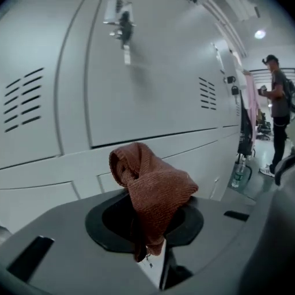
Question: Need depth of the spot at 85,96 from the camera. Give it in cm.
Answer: Approx. 7.1 centimetres

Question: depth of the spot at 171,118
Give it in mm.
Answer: Approx. 122 millimetres

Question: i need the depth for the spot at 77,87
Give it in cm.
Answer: Approx. 6.5 centimetres

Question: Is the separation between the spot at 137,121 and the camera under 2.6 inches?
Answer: No

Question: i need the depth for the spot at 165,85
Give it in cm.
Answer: Approx. 10.6 centimetres

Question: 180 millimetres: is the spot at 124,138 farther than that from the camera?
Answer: No

